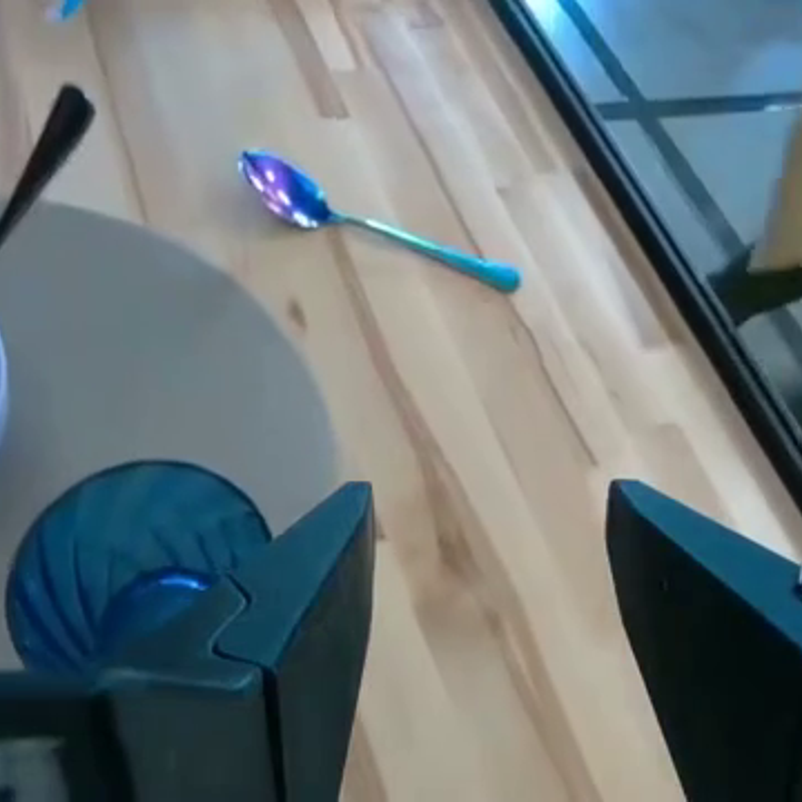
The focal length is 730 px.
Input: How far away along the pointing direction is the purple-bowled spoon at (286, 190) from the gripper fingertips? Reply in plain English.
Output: Approximately 394 millimeters.
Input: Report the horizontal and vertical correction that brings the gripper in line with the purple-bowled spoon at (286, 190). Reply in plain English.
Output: 112 millimeters left and 14 millimeters up should do it.
